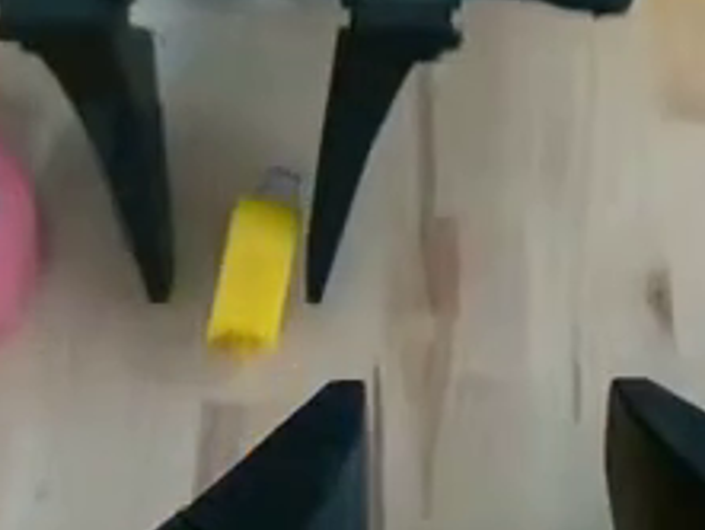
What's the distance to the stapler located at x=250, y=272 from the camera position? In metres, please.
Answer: 0.263 m, roughly.
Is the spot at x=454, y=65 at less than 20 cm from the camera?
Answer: no
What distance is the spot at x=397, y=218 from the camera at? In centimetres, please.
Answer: That's 29.9 cm.
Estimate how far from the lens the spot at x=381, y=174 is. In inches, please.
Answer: 12.0 in.
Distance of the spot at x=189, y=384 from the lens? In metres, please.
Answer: About 0.266 m from the camera.
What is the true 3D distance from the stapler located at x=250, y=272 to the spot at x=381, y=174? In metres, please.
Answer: Roughly 0.062 m.
